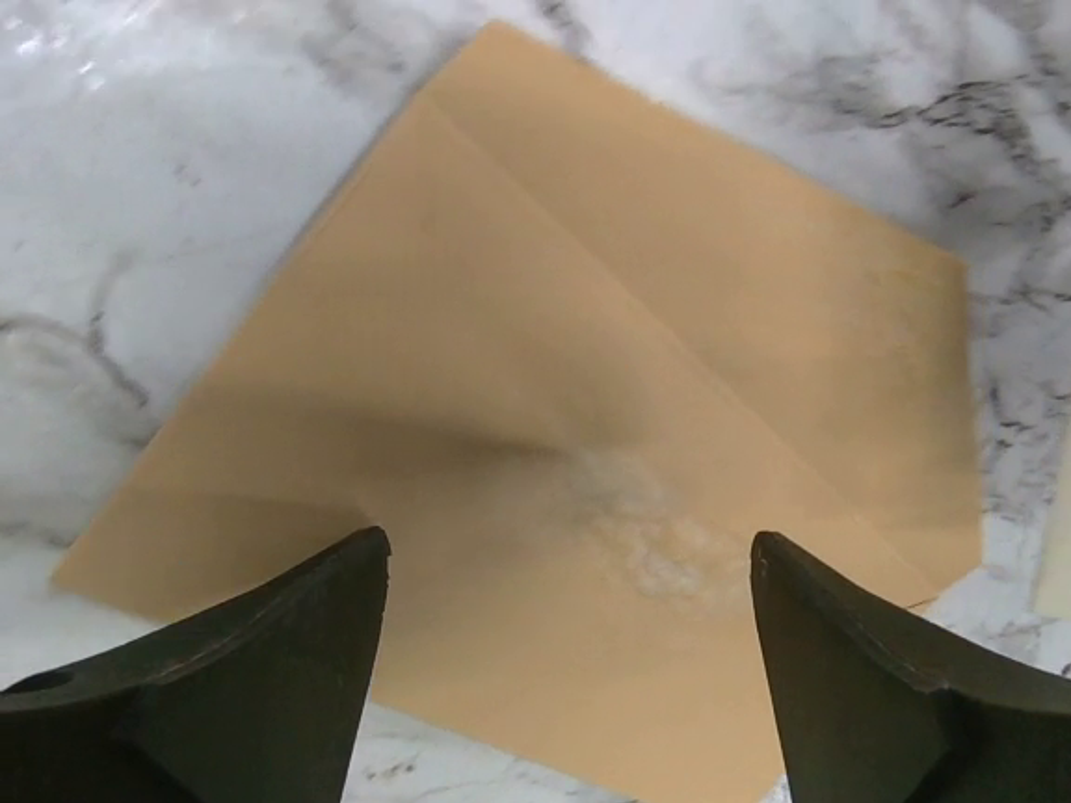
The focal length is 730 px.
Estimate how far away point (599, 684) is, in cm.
20.3
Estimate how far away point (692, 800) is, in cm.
24.1
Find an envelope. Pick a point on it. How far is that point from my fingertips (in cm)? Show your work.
Where the fingertips would meet: pixel (568, 547), depth ≈ 14.9 cm
Envelope: pixel (577, 344), depth ≈ 15.9 cm
Ahead = object depth − fingertip depth = 15.9 − 14.9 = 1.0 cm
Right of the fingertips ≈ 0.2 cm
Down from the fingertips ≈ -4.3 cm
Total distance = √(ahead² + right² + down²) = √(1.0² + 0.2² + (-4.3)²) = 4.4 cm
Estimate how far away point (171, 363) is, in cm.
13.0
